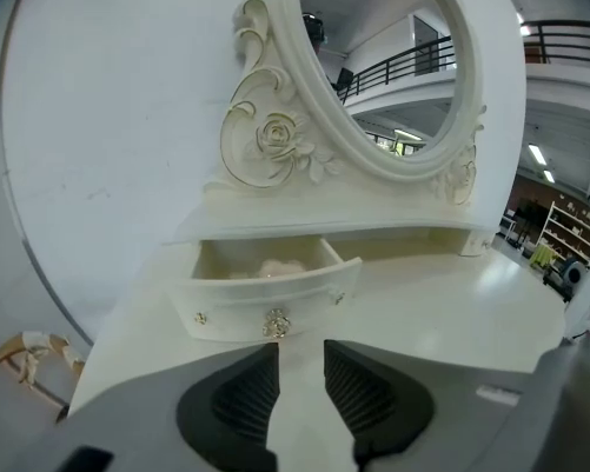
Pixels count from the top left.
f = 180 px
**Point to any drawer, then give the depth in mm. Answer "N/A" if you can't see it.**
column 266, row 303, 145 mm

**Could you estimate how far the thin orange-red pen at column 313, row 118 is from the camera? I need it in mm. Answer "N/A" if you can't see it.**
N/A

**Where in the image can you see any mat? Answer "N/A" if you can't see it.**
N/A

**Can you tell me whether point column 406, row 290 or the ornate metal knob at column 277, row 325 is closer to the camera? Answer "N/A" if you can't see it.**
The ornate metal knob at column 277, row 325 sits closer.

